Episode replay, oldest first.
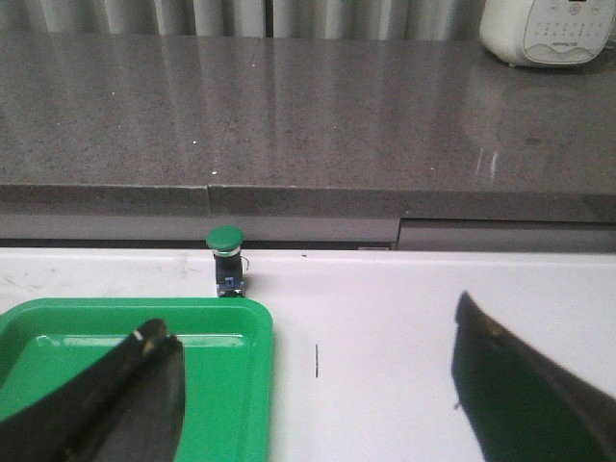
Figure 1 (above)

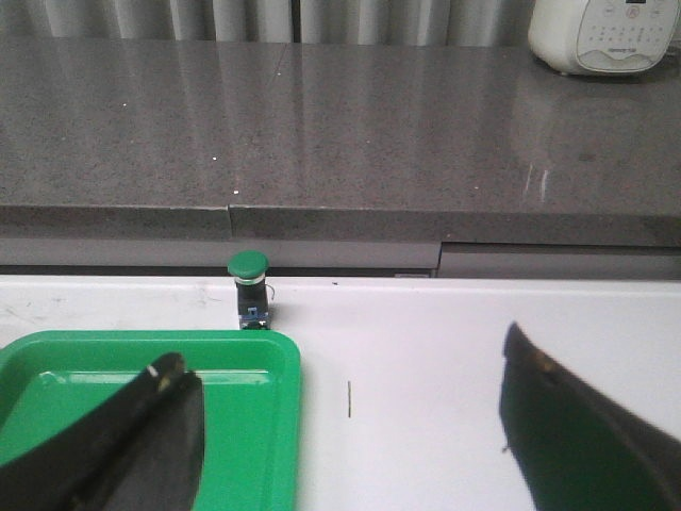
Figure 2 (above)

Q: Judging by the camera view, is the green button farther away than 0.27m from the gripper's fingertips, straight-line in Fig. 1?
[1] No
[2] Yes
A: 2
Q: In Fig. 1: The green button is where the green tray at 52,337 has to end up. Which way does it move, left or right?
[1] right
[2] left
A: 1
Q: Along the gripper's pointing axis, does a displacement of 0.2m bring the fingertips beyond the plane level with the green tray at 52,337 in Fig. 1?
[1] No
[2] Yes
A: 1
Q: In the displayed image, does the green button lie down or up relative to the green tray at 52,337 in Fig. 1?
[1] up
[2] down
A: 1
